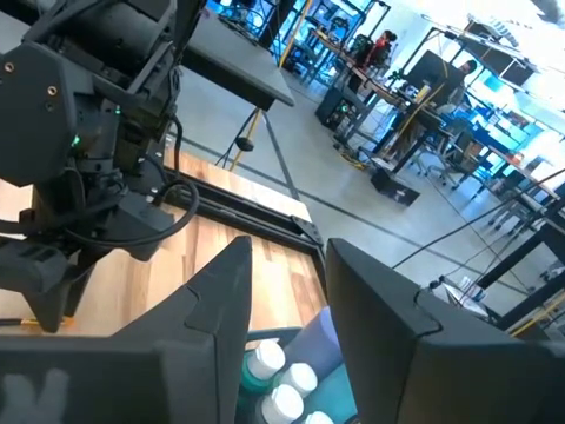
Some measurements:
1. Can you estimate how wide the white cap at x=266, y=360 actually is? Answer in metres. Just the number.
0.033
